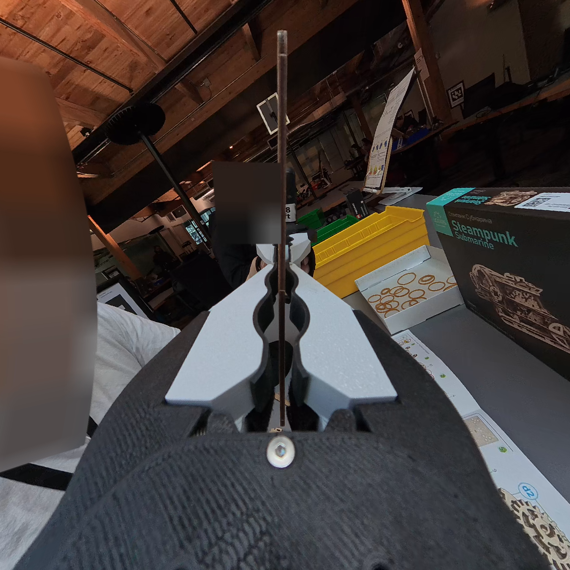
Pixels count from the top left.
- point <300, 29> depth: 3909 mm
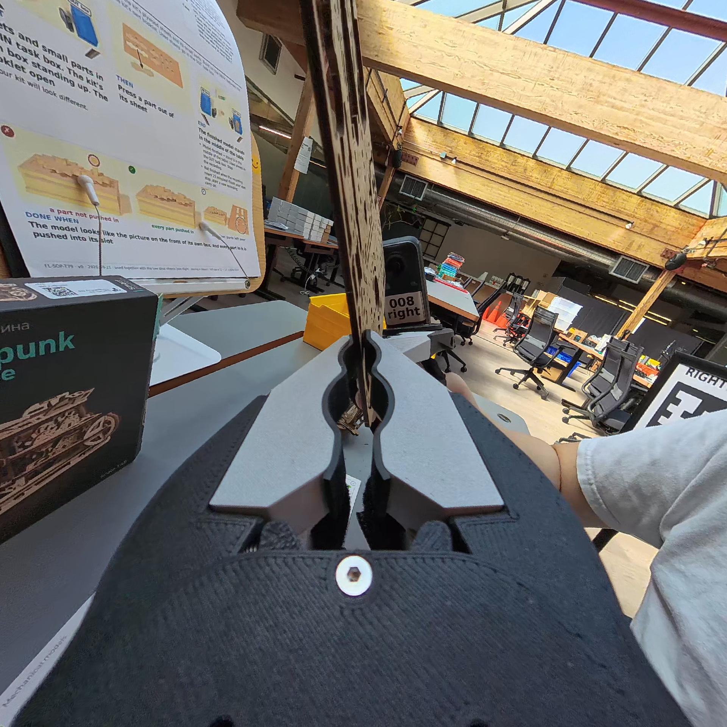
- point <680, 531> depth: 279 mm
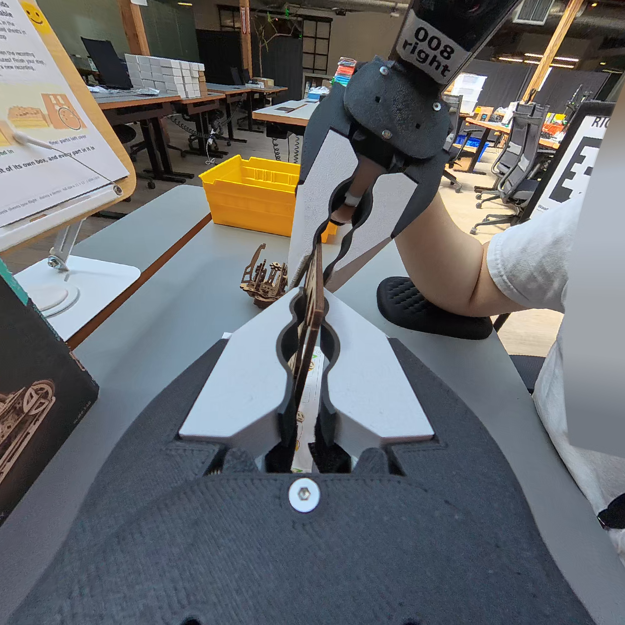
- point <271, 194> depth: 526 mm
